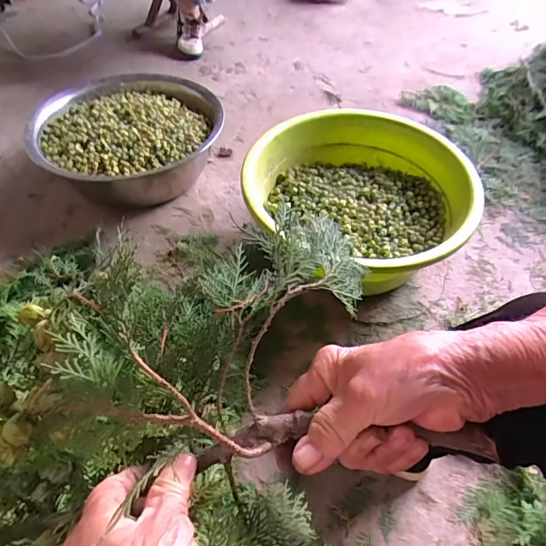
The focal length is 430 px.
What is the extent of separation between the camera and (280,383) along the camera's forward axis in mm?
757

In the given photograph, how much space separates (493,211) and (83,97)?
3.491ft

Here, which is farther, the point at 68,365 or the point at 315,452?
the point at 315,452

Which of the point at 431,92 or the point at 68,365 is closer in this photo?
the point at 68,365

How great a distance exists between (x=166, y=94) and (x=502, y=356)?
43.51 inches

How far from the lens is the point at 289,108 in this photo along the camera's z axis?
1320 mm

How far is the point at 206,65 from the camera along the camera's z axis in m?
1.476

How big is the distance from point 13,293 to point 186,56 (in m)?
1.093

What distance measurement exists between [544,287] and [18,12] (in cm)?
203.2

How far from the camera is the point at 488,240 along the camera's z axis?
3.171 feet

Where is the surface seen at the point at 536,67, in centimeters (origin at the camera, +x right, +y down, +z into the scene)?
(76.2, -59.4, 123.0)

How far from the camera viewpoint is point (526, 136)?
3.739ft

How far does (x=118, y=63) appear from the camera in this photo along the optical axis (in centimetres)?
141.7

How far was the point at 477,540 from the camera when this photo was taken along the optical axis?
60.7cm

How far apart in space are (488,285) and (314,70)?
937 mm

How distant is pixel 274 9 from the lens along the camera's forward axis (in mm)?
1800

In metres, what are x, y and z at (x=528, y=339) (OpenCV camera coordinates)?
(0.151, 0.039, 0.251)

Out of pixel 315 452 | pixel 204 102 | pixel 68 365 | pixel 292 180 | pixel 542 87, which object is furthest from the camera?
pixel 542 87

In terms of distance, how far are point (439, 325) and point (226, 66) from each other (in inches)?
45.75

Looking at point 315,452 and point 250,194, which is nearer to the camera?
point 315,452

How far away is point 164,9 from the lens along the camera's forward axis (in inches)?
63.21

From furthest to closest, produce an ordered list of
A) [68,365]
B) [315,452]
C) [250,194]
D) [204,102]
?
[204,102] > [250,194] > [315,452] > [68,365]

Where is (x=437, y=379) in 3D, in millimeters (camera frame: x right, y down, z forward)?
(93, 61, 241)
